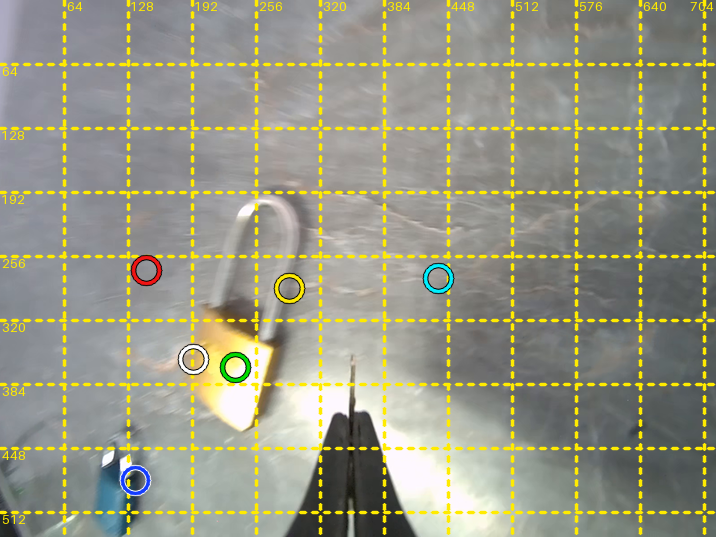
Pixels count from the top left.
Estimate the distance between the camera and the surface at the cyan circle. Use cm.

About 13.0 cm

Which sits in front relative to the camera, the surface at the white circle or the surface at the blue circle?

The surface at the white circle

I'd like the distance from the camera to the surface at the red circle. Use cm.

About 23.0 cm

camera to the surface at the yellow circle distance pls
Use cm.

About 16.6 cm

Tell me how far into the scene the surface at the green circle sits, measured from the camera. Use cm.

About 16.1 cm

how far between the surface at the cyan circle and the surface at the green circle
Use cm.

About 11.5 cm

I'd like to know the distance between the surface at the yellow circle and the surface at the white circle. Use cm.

About 7.3 cm

